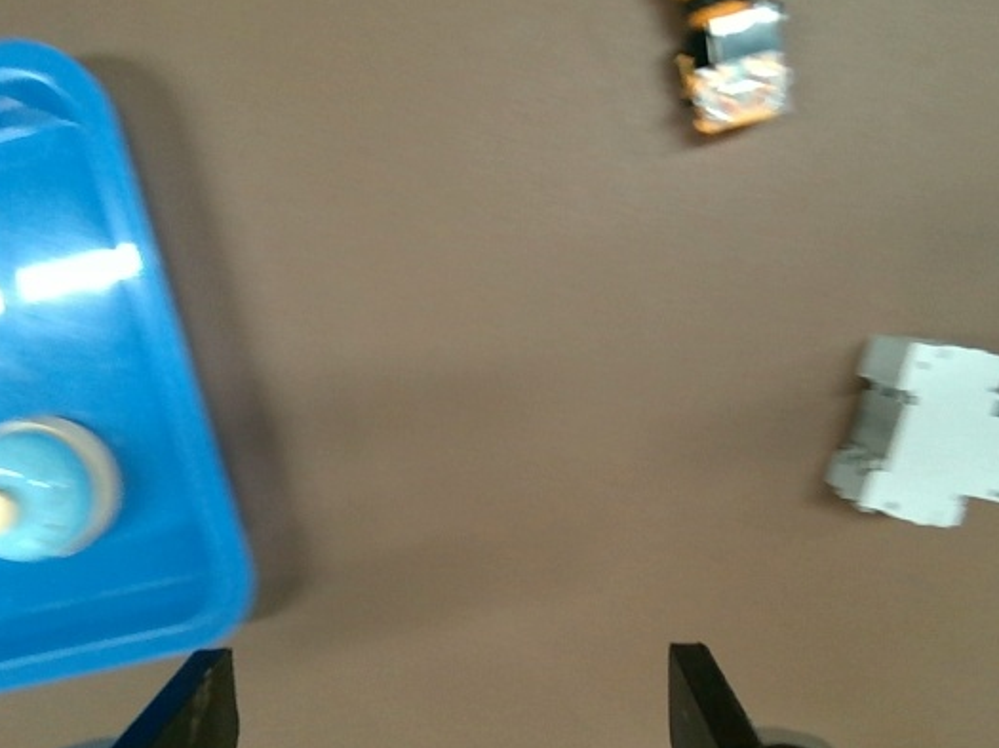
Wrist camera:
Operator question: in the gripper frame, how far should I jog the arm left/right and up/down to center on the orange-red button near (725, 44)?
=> Shift 10.0 centimetres right and 18.0 centimetres up.
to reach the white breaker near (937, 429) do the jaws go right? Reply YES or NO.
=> YES
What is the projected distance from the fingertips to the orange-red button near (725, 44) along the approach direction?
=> 14.4 centimetres in the pointing direction.
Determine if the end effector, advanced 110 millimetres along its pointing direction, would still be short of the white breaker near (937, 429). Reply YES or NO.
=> YES
